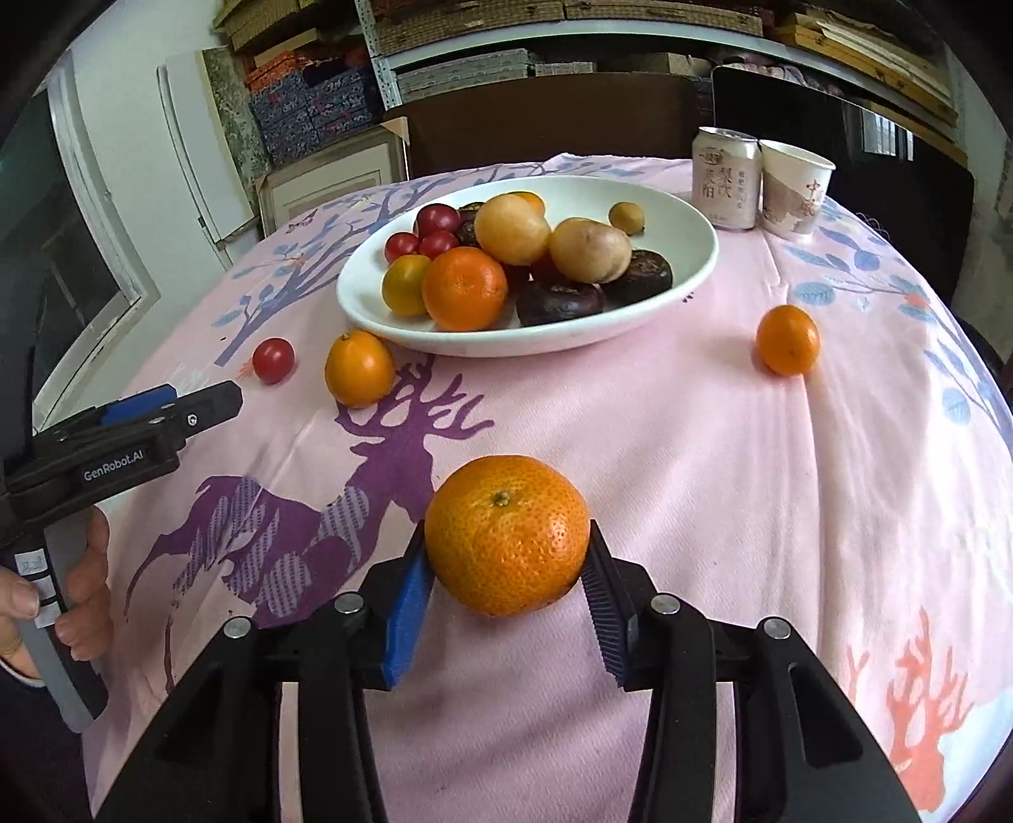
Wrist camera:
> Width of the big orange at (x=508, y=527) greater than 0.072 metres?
no
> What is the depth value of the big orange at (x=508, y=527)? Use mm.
About 91 millimetres from the camera.
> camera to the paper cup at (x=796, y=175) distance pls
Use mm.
I'd say 200 millimetres.
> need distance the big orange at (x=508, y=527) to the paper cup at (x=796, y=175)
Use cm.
Just about 34.7 centimetres.
